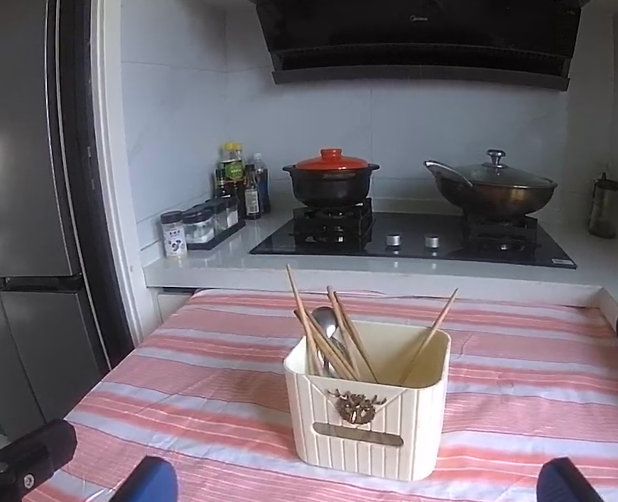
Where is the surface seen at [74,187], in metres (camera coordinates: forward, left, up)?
(0.916, 0.550, 0.170)

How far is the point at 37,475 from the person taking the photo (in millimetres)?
117

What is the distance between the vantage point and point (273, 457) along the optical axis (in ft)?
1.511

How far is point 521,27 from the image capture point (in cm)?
97.8

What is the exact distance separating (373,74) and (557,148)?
605 millimetres

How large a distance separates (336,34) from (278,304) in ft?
2.579

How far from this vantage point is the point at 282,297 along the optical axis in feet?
2.942

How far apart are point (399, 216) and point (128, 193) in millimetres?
769

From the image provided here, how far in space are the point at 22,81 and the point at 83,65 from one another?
249 millimetres

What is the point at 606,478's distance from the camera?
0.350 meters

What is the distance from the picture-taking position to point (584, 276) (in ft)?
2.576

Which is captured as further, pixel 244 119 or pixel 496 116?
pixel 244 119

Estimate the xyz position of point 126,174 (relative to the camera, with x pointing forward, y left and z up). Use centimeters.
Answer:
(93.4, 41.9, 18.8)

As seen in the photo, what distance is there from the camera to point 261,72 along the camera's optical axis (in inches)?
54.15

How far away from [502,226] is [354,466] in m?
0.765

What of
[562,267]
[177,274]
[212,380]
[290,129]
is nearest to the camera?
[212,380]

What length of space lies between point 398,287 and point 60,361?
3.245 feet

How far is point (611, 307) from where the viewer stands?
0.673 m

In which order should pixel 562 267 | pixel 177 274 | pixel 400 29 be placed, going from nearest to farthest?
pixel 562 267 → pixel 177 274 → pixel 400 29

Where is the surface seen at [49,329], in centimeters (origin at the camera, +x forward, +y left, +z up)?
(109.8, 76.3, -19.2)

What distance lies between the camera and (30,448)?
4.80 inches

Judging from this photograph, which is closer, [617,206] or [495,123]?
[617,206]
